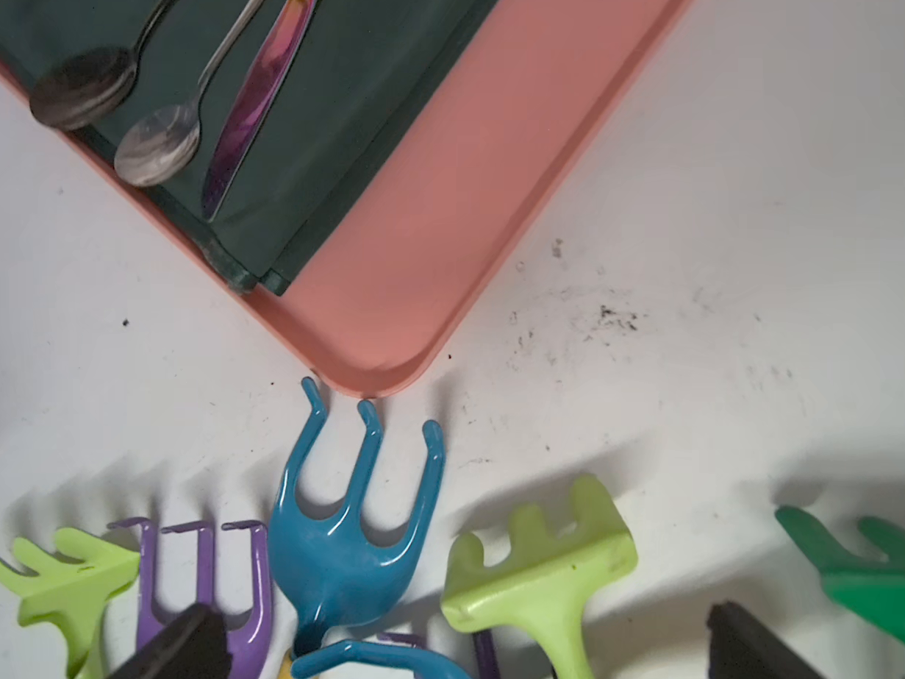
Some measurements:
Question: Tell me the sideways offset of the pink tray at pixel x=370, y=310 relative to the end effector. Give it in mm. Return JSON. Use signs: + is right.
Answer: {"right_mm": -43}

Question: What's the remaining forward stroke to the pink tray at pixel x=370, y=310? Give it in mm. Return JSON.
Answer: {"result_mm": 149}

